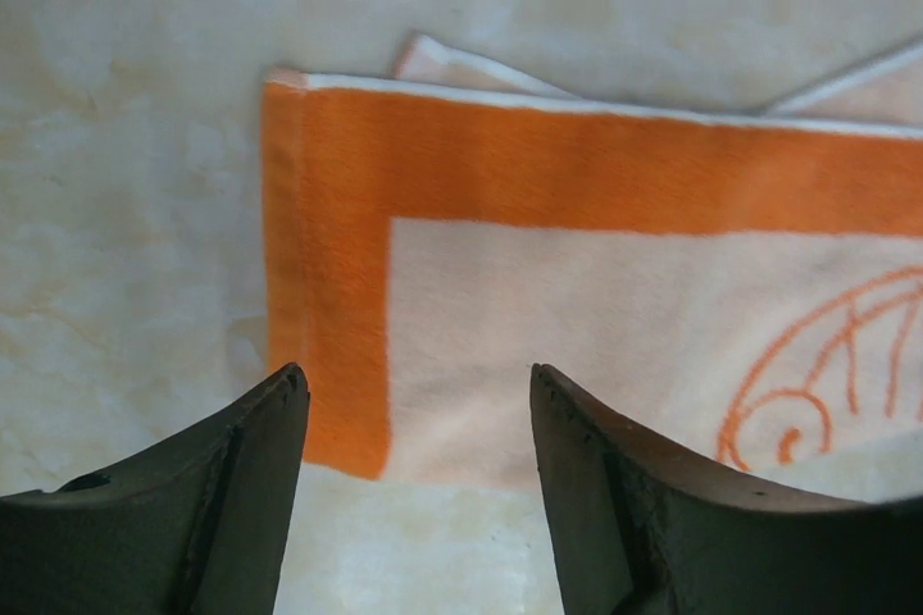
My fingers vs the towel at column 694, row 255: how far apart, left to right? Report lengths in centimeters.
right by 12.8 cm
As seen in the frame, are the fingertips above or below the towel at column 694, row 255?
below
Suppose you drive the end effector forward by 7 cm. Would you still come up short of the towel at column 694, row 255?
yes
